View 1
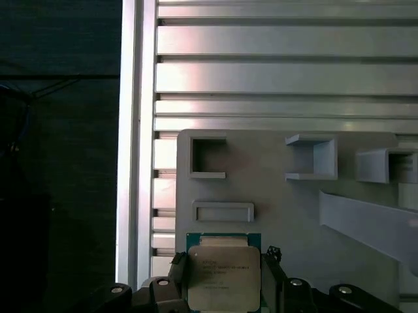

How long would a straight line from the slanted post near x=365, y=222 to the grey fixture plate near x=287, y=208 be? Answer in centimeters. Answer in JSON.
{"answer_cm": 8.2}
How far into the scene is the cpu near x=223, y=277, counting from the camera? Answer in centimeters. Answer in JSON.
{"answer_cm": 15.3}
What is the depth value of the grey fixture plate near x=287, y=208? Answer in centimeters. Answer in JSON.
{"answer_cm": 25.4}
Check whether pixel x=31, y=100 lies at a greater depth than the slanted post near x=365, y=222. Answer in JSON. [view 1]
{"answer": true}
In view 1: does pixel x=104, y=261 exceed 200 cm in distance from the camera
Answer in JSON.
{"answer": false}
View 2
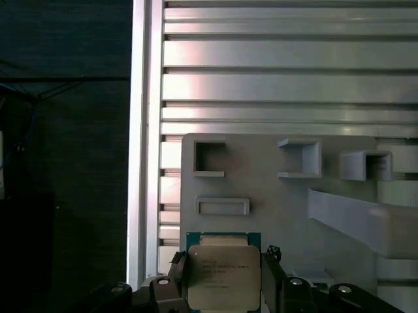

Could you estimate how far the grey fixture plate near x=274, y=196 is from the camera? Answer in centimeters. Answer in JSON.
{"answer_cm": 28.8}
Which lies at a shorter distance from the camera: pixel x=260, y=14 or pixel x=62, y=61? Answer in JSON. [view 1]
{"answer": "pixel x=260, y=14"}
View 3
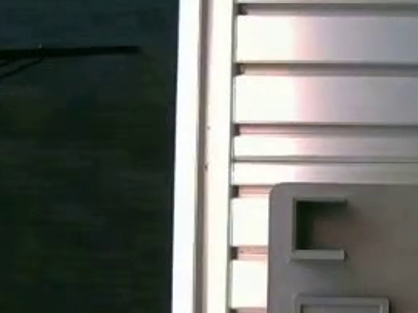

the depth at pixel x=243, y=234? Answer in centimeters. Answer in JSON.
{"answer_cm": 39.1}
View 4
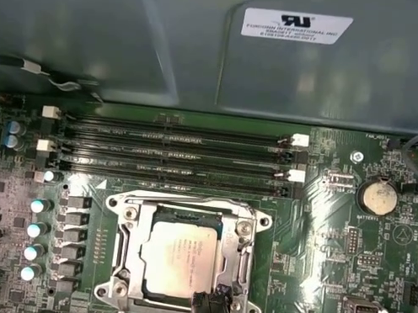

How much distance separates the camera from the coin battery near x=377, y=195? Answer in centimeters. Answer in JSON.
{"answer_cm": 20.6}
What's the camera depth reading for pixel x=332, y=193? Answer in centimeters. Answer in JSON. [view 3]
{"answer_cm": 34.7}
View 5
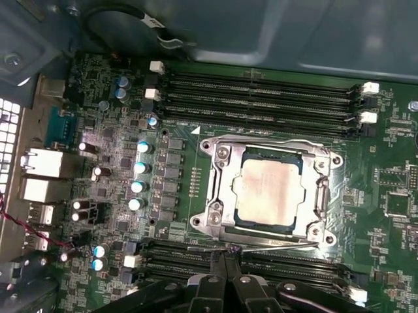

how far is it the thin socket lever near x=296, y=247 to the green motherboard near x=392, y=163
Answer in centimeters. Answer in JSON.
{"answer_cm": 9.3}
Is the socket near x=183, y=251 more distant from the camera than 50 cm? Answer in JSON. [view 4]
{"answer": false}
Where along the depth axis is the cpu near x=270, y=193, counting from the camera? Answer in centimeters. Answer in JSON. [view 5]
{"answer_cm": 18.0}
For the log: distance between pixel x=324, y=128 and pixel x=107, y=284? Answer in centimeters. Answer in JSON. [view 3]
{"answer_cm": 95.2}
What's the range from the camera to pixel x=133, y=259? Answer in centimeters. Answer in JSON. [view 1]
{"answer_cm": 26.7}
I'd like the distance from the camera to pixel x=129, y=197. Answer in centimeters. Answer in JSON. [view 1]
{"answer_cm": 26.5}
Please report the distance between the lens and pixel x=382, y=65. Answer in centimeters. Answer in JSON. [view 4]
{"answer_cm": 12.7}
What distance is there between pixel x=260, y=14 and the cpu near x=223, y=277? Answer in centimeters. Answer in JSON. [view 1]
{"answer_cm": 25.4}
